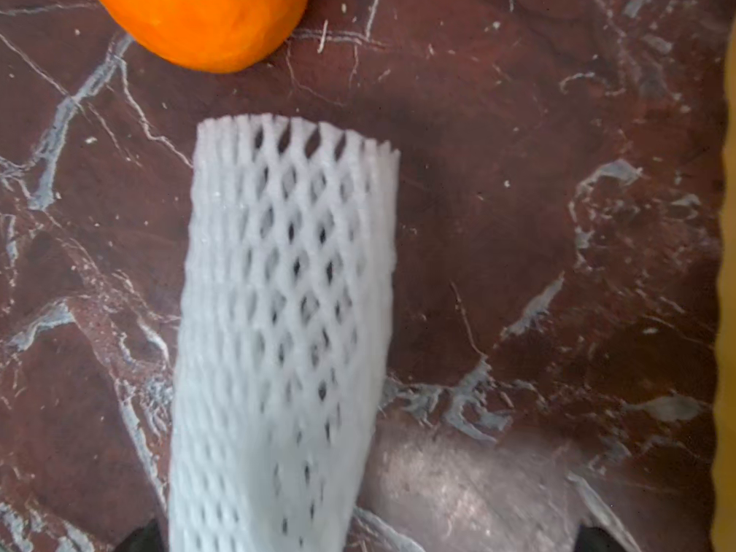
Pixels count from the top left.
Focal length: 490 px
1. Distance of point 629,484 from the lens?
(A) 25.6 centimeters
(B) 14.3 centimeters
(B)
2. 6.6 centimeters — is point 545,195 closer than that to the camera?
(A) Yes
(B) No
(B)
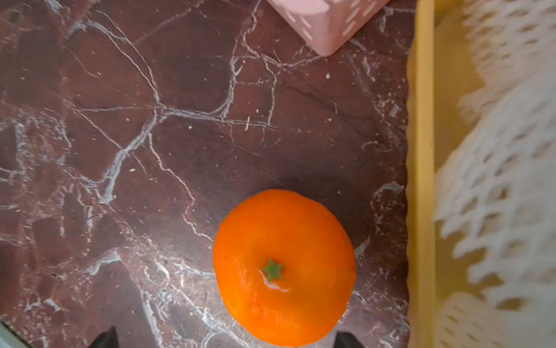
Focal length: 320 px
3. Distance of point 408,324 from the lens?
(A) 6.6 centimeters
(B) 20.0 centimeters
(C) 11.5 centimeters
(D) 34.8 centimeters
(B)
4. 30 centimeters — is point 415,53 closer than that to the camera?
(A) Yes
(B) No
(A)
